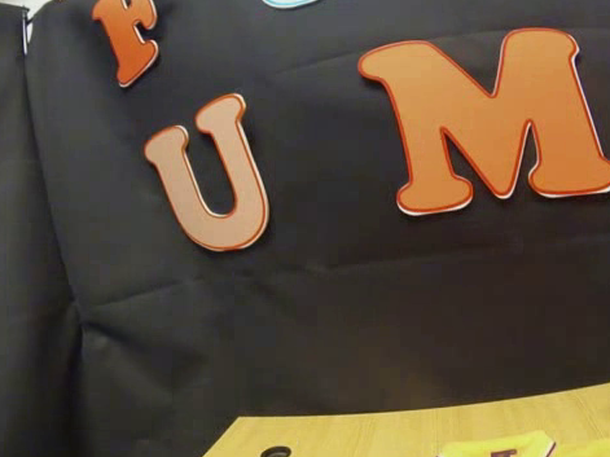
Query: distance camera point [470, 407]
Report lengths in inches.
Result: 25.4 inches
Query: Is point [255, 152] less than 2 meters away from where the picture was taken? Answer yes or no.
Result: yes
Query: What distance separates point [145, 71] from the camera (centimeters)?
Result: 81.1 centimeters
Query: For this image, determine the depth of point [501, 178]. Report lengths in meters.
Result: 0.628 meters
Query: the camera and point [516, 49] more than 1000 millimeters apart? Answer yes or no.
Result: no
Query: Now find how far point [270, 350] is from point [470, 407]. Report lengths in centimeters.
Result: 41.6 centimeters
